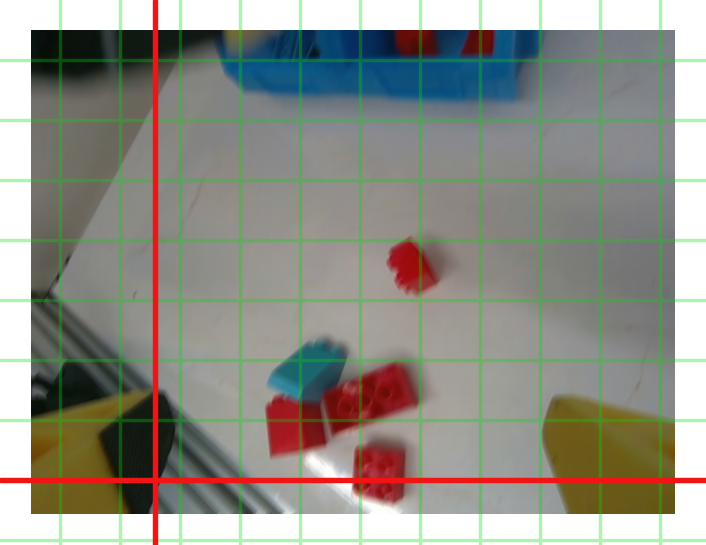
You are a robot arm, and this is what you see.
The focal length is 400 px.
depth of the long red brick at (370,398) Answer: 28.4cm
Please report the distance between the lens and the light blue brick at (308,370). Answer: 29.7cm
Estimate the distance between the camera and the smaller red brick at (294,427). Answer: 29.3cm
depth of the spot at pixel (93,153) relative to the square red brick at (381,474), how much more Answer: 35.4cm
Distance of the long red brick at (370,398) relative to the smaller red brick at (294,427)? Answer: 6.1cm
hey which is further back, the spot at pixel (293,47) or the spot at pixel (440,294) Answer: The spot at pixel (293,47)
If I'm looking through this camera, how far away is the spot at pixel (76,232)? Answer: 63.4cm
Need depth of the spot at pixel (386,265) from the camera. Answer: 33.2cm
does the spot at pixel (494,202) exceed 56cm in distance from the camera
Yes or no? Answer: No
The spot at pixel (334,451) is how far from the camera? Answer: 30.6cm
